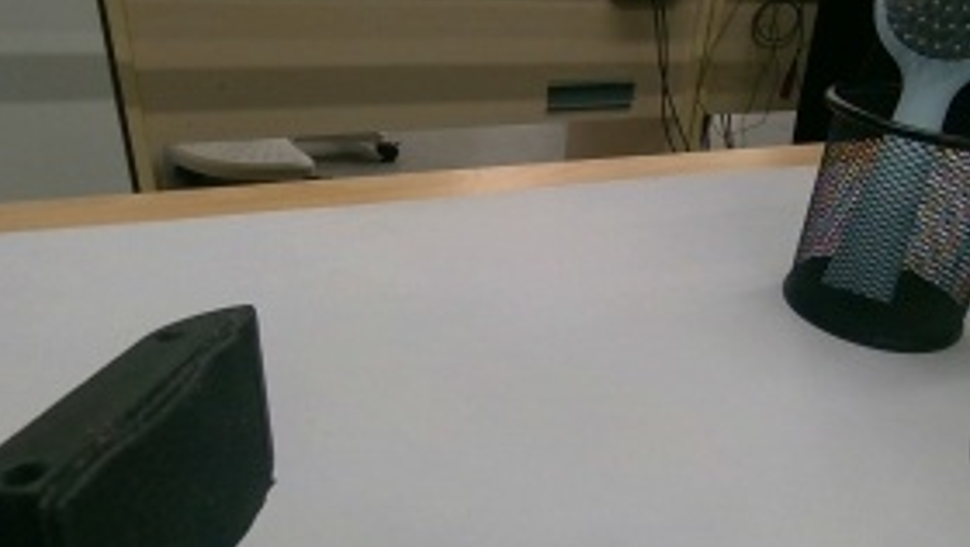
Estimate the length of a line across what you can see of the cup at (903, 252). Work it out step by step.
Real span ~ 9.6 cm
Opposite edges: (881, 349), (932, 133)
Span in pixels = sqrt((932 - 881)**2 + (349 - 133)**2) = 222 px
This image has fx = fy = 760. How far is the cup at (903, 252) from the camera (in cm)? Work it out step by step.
Distance = focal length * real span / span in pixels = 760 * 9.6 / 222 = 32.9 cm
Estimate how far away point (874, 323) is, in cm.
32.8
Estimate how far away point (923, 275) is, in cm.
31.6
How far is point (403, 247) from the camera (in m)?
0.381
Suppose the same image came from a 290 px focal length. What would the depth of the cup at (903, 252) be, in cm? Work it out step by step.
Distance = focal length * real span / span in pixels = 290 * 9.6 / 222 = 12.5 cm
